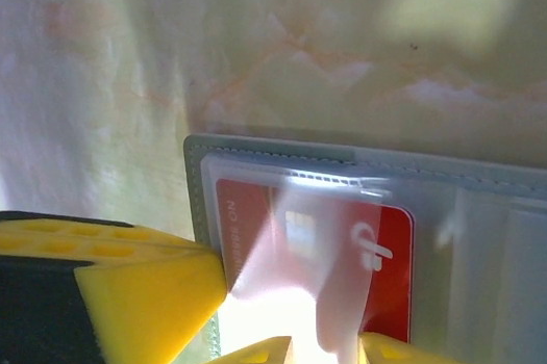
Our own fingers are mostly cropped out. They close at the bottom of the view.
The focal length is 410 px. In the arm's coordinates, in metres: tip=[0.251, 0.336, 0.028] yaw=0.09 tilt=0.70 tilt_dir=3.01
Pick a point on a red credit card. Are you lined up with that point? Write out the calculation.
Red credit card: pixel (391, 270)
Going straight down, the gripper lands at: (344, 338)
Gap right in the picture ≈ 0.012 m
Gap up in the picture ≈ 0.021 m
Picture right, in the arm's axes = (cos(yaw), sin(yaw)) = (cos(0.09), sin(0.09)) = (0.996, 0.090)
Picture up, in the arm's axes = (-sin(yaw), cos(yaw)) = (-0.090, 0.996)
Move = gap right · picture right + gap up · picture up = 0.012 · (0.996, 0.090) + 0.021 · (-0.090, 0.996) = (0.010, 0.022) m
New position = tip + move = (0.251, 0.336) + (0.010, 0.022) = (0.261, 0.358) m
Distance to move = √(0.010² + 0.022²) = 0.024 m
Lined up (within 0.02 m)? 0.024 ≥ 0.02, so no
